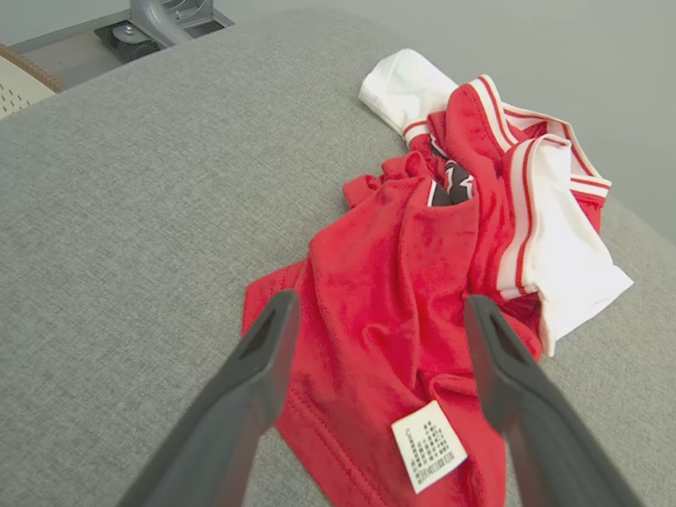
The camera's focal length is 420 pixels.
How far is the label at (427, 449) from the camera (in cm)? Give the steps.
True span ≈ 2.5 cm
Endpoints: (408, 416), (443, 476)
Span in the image = sqrt((443 - 408)^2 + (476 - 416)^2) = 69 px
Depth = focal length * true span / span in the image = 420 * 2.5 / 69 = 15.2 cm
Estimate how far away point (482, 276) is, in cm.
21.3
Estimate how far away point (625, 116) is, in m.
0.57
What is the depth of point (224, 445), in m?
0.07
